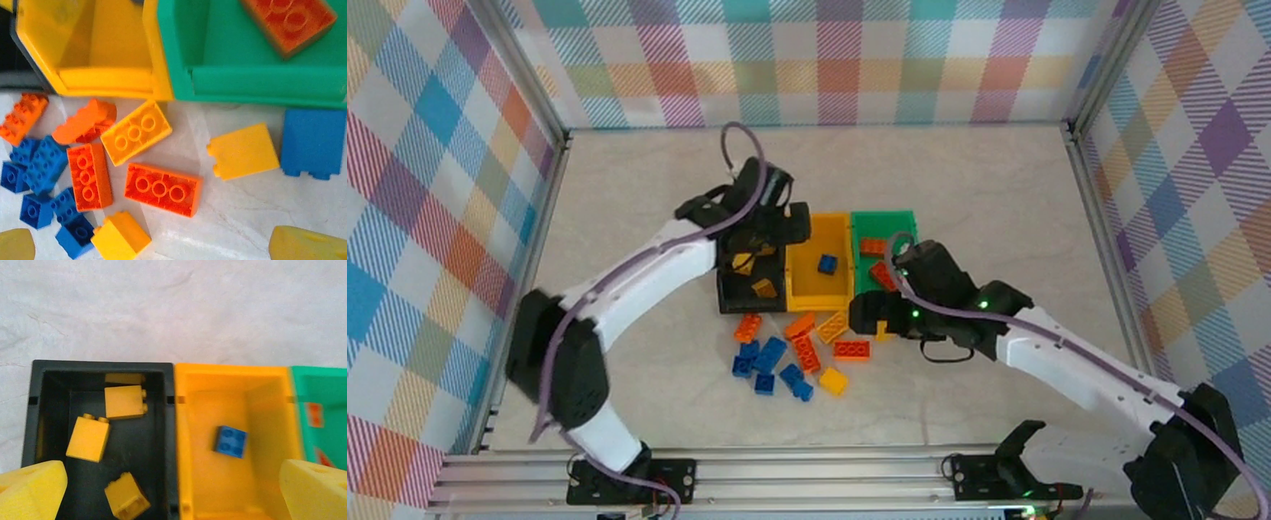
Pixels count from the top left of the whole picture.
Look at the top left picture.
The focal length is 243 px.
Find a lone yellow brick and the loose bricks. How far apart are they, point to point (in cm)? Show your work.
Lone yellow brick: at (242, 151), depth ≈ 16.5 cm
Loose bricks: at (162, 190), depth ≈ 20.9 cm
Gap across the image ≈ 6.2 cm
Depth gap = 20.9 − 16.5 = 4.4 cm
Distance = √(gap across the image² + depth gap²) = √(6.2² + 4.4²) = 7.6 cm
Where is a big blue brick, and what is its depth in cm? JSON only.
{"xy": [313, 144], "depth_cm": 14.6}
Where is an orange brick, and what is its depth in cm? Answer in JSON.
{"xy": [288, 21], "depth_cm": 15.7}
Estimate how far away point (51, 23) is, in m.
0.206
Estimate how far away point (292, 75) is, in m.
0.140
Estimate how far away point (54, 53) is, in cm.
21.3
